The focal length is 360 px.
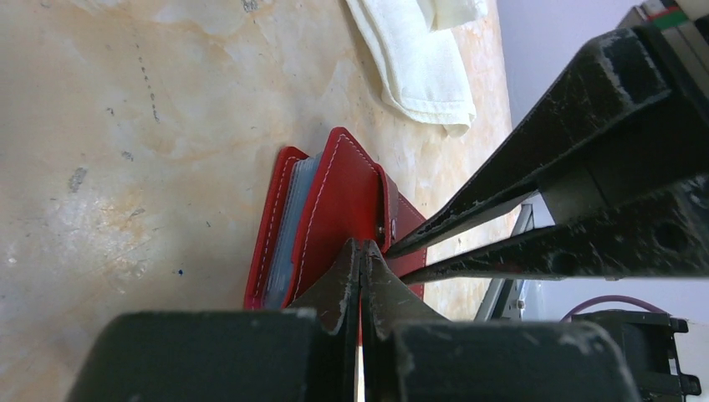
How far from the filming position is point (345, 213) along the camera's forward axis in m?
0.145

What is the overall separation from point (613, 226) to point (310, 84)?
0.124 metres

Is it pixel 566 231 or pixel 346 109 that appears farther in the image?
pixel 346 109

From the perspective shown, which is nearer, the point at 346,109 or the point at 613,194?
the point at 613,194

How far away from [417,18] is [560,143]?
0.494ft

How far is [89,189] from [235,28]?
0.239ft

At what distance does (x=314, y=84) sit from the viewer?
0.526 feet

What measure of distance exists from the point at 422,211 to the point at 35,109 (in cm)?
20.8

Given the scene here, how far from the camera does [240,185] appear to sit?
125 mm

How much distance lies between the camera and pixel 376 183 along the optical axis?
0.544ft

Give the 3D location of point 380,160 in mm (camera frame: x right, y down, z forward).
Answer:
(11, -23, 206)

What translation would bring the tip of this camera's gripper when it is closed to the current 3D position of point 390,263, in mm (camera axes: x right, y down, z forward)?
(14, 9, 16)

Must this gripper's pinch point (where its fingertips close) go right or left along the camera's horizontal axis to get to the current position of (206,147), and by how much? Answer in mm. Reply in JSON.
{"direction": "left", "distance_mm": 49}

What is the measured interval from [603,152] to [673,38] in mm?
37

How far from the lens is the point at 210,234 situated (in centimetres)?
11.5

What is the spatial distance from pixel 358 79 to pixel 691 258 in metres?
0.154

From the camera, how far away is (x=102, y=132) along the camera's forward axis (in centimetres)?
9.1

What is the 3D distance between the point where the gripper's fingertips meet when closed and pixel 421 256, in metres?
0.067

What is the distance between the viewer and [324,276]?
0.102m

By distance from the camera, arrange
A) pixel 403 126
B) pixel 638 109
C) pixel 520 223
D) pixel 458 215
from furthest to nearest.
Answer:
pixel 520 223, pixel 403 126, pixel 458 215, pixel 638 109

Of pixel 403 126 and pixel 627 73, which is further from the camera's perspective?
pixel 403 126

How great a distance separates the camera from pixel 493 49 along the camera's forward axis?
451 millimetres

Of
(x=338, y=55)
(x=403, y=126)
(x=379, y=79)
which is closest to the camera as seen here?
(x=338, y=55)

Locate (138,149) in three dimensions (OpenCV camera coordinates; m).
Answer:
(-0.061, -0.014, 0.098)

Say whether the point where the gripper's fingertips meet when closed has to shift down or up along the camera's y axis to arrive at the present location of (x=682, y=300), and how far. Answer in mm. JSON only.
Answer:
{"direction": "down", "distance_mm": 133}

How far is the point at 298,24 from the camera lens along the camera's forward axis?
0.502ft

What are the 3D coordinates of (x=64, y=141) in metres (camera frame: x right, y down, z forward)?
(-0.070, -0.014, 0.084)
